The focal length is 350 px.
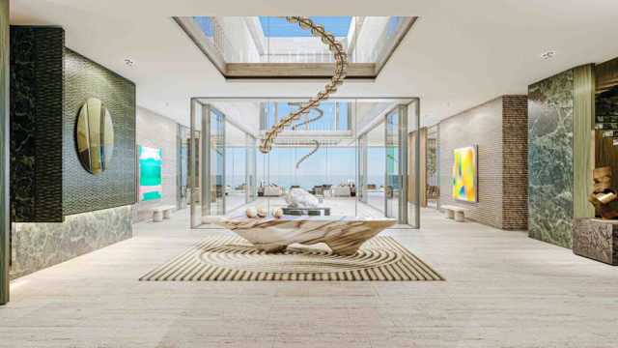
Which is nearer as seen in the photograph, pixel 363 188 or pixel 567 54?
pixel 567 54

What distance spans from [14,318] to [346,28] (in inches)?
297

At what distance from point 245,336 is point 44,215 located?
3.44 metres

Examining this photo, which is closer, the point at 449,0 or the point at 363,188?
the point at 449,0

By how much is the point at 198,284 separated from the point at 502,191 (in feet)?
22.5

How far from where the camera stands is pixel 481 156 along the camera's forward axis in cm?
882

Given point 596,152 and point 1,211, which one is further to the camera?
point 596,152

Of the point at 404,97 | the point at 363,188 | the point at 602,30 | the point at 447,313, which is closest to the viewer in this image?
the point at 447,313

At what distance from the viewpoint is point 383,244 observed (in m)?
6.17

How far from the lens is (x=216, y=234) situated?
284 inches

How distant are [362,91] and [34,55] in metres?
5.37

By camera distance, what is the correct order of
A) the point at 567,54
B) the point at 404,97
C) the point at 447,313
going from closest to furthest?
the point at 447,313 → the point at 567,54 → the point at 404,97

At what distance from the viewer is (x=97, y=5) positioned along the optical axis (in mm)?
3662

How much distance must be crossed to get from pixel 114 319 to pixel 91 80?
3937 millimetres

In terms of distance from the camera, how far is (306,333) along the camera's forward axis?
2674mm

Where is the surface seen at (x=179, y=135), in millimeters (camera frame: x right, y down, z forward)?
(-4444, -1305, 12008)

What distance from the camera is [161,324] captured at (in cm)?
284

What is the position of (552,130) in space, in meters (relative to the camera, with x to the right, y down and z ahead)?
(4.33, -0.76, 6.24)

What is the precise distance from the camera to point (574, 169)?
5746 mm

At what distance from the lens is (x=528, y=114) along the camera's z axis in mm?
6930

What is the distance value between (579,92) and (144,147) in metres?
9.51

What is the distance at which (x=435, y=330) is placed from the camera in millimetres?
2744

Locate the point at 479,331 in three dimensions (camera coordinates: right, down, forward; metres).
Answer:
(1.33, 1.22, 2.73)
